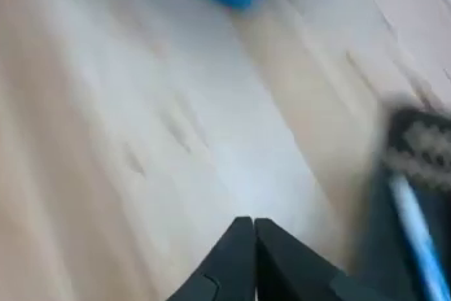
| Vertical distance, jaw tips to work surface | 9.7 centimetres |
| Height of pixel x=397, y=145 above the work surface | 4.2 centimetres |
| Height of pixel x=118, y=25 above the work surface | 0.0 centimetres |
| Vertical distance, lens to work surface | 20.6 centimetres |
